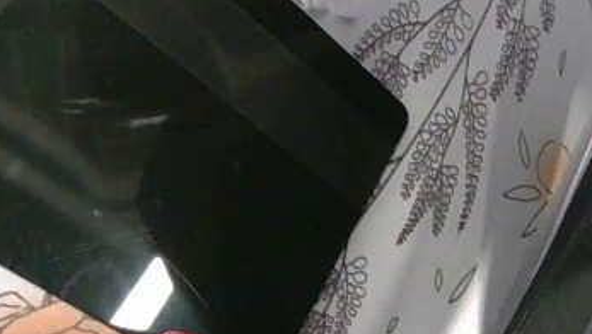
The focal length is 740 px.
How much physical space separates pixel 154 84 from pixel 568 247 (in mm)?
74

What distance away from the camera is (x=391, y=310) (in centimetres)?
12.2

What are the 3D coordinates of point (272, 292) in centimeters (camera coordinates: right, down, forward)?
(-0.4, 1.9, 11.0)

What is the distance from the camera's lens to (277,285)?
0.362ft

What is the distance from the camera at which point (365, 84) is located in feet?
0.398

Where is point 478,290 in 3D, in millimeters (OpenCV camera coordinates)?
(33, 23, 134)

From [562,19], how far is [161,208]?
93 millimetres

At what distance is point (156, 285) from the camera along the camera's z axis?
0.327ft

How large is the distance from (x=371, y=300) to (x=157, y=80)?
4.9 centimetres

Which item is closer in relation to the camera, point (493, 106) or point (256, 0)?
point (256, 0)

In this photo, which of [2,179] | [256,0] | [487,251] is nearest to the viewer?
[2,179]

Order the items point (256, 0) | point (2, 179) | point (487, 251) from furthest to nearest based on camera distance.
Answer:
1. point (487, 251)
2. point (256, 0)
3. point (2, 179)

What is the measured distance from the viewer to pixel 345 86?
119 millimetres

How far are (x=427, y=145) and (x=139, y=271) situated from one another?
5.6cm

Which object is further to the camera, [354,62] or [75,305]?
[354,62]

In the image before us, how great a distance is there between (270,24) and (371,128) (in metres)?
0.024

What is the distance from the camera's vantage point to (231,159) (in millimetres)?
107

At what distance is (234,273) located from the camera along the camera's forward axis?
0.349 ft

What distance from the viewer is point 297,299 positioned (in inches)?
4.42

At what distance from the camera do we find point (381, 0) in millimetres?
124

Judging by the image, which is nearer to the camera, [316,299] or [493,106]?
[316,299]

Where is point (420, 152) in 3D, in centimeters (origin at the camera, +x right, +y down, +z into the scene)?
(2.1, -0.2, 12.7)

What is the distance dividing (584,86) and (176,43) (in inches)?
3.54
